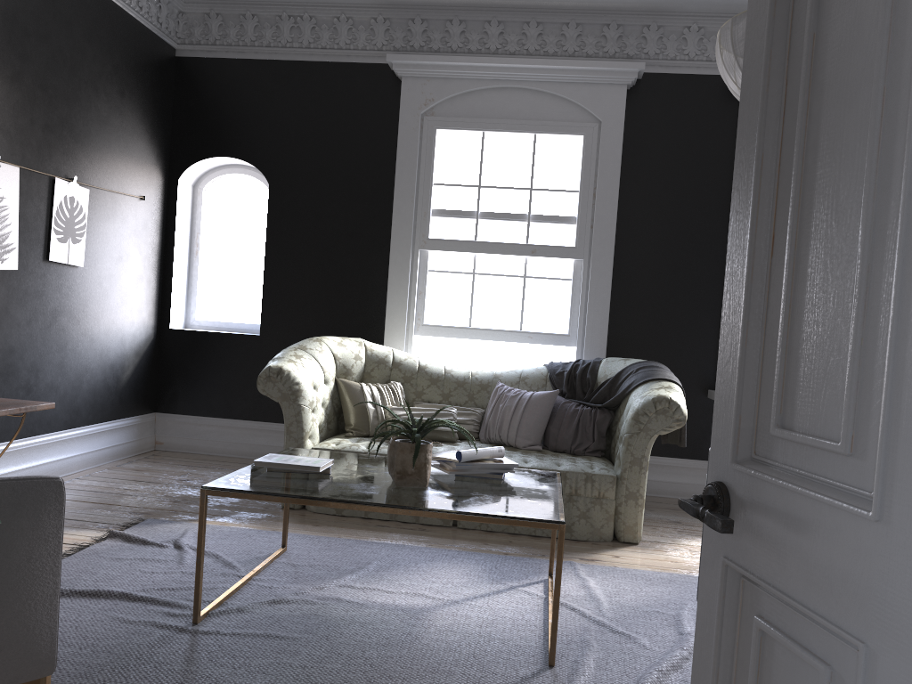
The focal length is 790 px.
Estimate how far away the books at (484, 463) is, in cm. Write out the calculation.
Edge pixels: (440, 462), (517, 463)
True span ~ 37.2 cm
Span in the image = sqrt((517 - 440)**2 + (463 - 462)**2) = 77 px
Distance = focal length * true span / span in the image = 790 * 37.2 / 77 = 381.7 cm
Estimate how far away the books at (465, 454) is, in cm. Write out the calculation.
Edge pixels: (435, 459), (505, 450)
True span ~ 34.1 cm
Span in the image = sqrt((505 - 435)**2 + (459 - 450)**2) = 71 px
Distance = focal length * true span / span in the image = 790 * 34.1 / 71 = 379.4 cm
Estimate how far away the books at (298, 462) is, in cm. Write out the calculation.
Edge pixels: (253, 460), (330, 466)
True span ~ 35.0 cm
Span in the image = sqrt((330 - 253)**2 + (466 - 460)**2) = 77 px
Distance = focal length * true span / span in the image = 790 * 35.0 / 77 = 359.1 cm
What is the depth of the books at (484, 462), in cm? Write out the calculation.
Edge pixels: (456, 463), (517, 463)
True span ~ 29.7 cm
Span in the image = 517 - 456 = 61 px
Distance = focal length * true span / span in the image = 790 * 29.7 / 61 = 384.6 cm
